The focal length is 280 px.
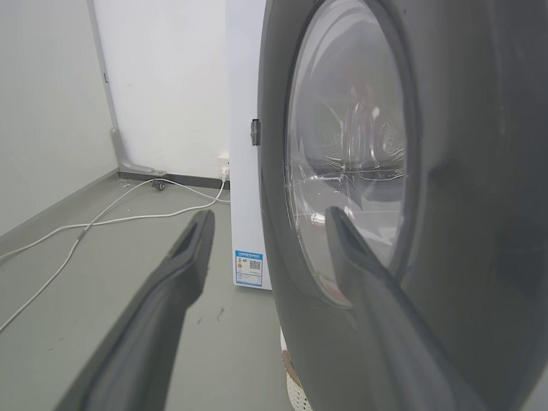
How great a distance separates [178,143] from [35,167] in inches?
19.44

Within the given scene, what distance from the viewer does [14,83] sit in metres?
0.762

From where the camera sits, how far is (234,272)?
72.3 centimetres

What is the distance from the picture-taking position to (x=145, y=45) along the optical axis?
1.004m

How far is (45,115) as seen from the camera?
2.871 ft

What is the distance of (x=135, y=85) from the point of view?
1.095 meters

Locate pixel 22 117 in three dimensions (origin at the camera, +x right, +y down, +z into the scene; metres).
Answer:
(-0.743, -0.260, 0.804)

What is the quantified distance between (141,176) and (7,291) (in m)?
0.665

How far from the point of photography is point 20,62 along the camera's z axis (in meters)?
0.766

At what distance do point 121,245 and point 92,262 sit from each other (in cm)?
9.7

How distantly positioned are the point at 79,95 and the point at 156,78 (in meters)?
0.274

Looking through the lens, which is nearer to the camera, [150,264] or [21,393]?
[21,393]

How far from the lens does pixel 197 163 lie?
4.044 ft

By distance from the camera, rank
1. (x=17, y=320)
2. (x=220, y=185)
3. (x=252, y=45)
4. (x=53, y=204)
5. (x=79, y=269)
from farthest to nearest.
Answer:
(x=220, y=185) > (x=53, y=204) > (x=79, y=269) > (x=17, y=320) > (x=252, y=45)

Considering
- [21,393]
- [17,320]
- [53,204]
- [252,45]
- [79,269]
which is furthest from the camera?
[53,204]

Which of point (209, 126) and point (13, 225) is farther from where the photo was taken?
point (209, 126)

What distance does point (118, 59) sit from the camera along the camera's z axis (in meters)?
1.050

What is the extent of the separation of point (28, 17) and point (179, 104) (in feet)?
1.632

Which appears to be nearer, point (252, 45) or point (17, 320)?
point (252, 45)

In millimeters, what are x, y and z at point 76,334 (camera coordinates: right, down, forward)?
(-454, 298, 644)

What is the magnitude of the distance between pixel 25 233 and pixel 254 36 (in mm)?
966

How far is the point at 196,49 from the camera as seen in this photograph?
3.231 feet

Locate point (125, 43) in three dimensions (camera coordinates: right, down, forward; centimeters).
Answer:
(-55.5, -60.4, 101.4)
